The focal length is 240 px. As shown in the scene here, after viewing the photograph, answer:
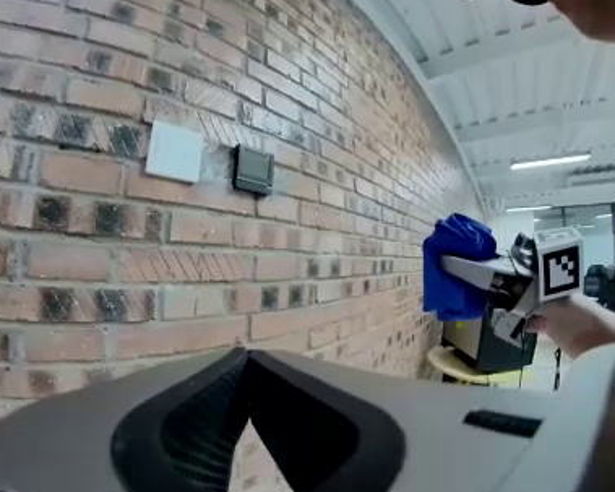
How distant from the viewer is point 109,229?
0.870 ft

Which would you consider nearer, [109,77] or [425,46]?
[109,77]

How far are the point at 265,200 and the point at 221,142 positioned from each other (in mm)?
145

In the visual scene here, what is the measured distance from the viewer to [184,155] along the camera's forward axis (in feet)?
1.117

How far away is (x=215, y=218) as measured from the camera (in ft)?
1.302

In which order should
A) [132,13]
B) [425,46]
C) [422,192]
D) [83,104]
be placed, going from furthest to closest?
[425,46] > [422,192] > [132,13] > [83,104]

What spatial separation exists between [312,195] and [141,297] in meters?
0.438

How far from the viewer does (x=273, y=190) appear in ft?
1.637

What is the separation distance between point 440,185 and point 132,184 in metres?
1.845

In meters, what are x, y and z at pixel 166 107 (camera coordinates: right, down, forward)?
(-0.219, -0.228, 0.316)

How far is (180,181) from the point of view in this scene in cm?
34.5

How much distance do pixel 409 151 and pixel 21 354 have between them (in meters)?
1.464

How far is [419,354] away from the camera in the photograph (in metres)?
1.390

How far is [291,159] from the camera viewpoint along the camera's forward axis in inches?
21.31

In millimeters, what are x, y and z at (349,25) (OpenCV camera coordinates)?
(228, -881, 808)

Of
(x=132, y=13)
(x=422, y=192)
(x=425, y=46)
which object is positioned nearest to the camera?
(x=132, y=13)

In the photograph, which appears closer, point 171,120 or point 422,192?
point 171,120

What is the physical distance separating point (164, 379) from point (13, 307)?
328 millimetres

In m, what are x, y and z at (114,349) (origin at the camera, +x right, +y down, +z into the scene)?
(-0.270, 0.162, 0.272)

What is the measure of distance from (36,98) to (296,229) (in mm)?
534

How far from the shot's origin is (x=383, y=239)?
0.913m

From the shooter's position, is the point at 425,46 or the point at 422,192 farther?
the point at 425,46

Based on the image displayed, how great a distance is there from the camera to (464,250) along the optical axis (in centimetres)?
32.1
